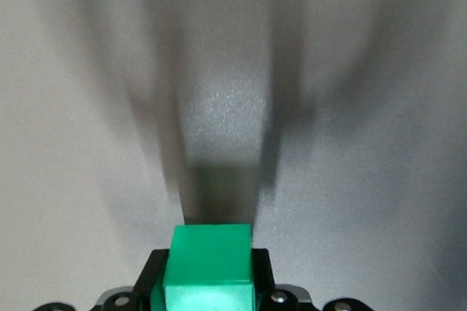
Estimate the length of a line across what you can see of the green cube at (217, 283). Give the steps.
Actual size ≈ 3.3 cm
Opposite edges: (163, 285), (252, 283)
Size in the image = √((252 − 163)² + (285 − 283)²) = 89 px
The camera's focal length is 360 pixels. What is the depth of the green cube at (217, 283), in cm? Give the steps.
Depth = focal length × actual size ÷ size in the image = 360 × 3.3 ÷ 89 = 13.3 cm
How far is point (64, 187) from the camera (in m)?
0.178
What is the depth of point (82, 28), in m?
0.134
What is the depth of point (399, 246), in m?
0.190
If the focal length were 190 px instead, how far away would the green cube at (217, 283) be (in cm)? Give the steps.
Depth = focal length × actual size ÷ size in the image = 190 × 3.3 ÷ 89 = 7.0 cm
